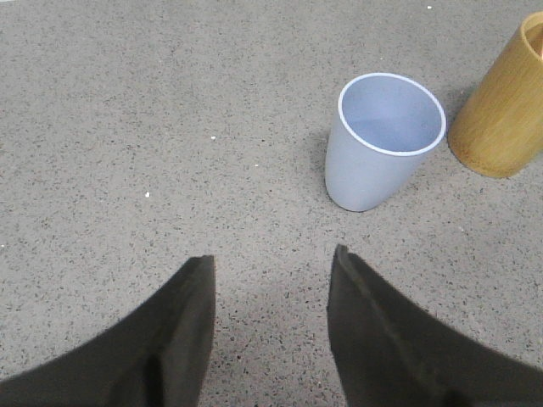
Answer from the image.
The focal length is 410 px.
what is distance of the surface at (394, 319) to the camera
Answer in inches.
Depth: 3.1 inches.
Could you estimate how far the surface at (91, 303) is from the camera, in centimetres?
The surface at (91, 303) sits about 31.1 centimetres away.
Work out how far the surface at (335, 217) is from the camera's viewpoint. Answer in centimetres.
It's about 37.0 centimetres away.
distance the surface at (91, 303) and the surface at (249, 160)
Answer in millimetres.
Estimated: 179 millimetres.
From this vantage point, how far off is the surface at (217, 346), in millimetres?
303 millimetres.
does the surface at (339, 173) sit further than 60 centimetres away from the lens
no
